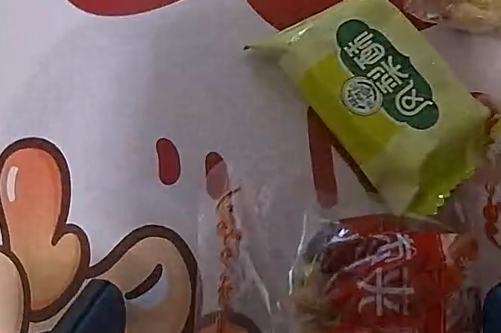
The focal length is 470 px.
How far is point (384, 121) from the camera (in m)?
0.125
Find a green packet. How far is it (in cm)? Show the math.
Location: (386, 95)
Edge pixels: (314, 16), (459, 182)
Size in the image = √((459 - 314)² + (182 - 16)²) = 220 px
Real size ≈ 6.3 cm
Distance from the camera = focal length × real size / size in the image = 470 × 6.3 / 220 = 13.5 cm
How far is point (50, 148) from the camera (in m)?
0.127
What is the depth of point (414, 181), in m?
0.124
